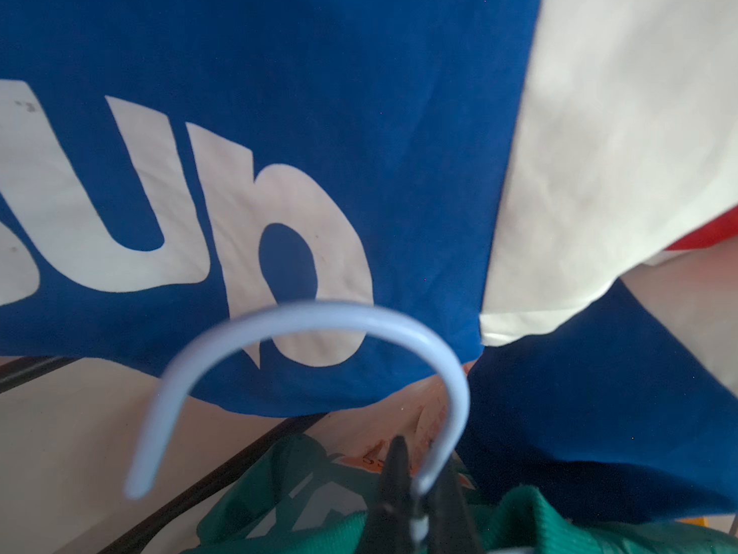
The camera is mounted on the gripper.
Which is the closer of the two, the spot at pixel (704,374) or the spot at pixel (524,192)? Tell me briefly.
Pretty sure it's the spot at pixel (524,192).
camera to the spot at pixel (186,28) distance pls
Report lengths in centimetres. Tell me briefly.
9.0 centimeters.
Can you tell how far the spot at pixel (535,159) is from the camera (centimetres)? Tell me briefly.
Its depth is about 6.6 centimeters.
Need the closer of the spot at pixel (512,332) and the spot at pixel (343,293) to the camera. Tell me briefly.
It looks like the spot at pixel (512,332) is nearer.
